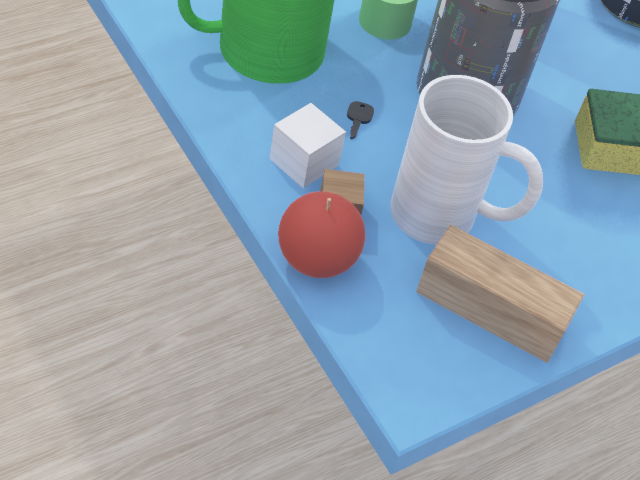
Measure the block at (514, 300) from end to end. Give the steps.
Real size ≈ 10.3 cm
Opposite edges: (429, 255), (565, 328)
Size in the image = √((565 − 429)² + (328 − 255)²) = 154 px
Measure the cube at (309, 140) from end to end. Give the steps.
Real size ≈ 5.2 cm
Opposite edges: (284, 170), (329, 118)
Size in the image = √((329 − 284)² + (170 − 118)²) = 69 px
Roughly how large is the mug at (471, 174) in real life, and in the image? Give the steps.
Real size ≈ 10.5 cm
Opposite edges: (457, 227), (496, 88)
Size in the image = √((496 − 457)² + (227 − 88)²) = 144 px
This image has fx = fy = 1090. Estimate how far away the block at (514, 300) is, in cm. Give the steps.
Distance from the camera = focal length × real size / size in the image = 1090 × 10.3 / 154 = 72.9 cm
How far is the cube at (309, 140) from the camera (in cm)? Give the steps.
Distance from the camera = focal length × real size / size in the image = 1090 × 5.2 / 69 = 82.1 cm
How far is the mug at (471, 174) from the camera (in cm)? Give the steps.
Distance from the camera = focal length × real size / size in the image = 1090 × 10.5 / 144 = 79.5 cm
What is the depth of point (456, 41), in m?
0.823
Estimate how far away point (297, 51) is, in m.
0.866
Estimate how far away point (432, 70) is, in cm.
86.2
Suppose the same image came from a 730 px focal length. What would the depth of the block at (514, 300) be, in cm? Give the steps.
Distance from the camera = focal length × real size / size in the image = 730 × 10.3 / 154 = 48.8 cm
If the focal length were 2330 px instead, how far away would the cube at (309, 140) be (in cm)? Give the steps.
Distance from the camera = focal length × real size / size in the image = 2330 × 5.2 / 69 = 175.6 cm
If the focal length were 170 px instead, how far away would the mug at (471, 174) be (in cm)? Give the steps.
Distance from the camera = focal length × real size / size in the image = 170 × 10.5 / 144 = 12.4 cm
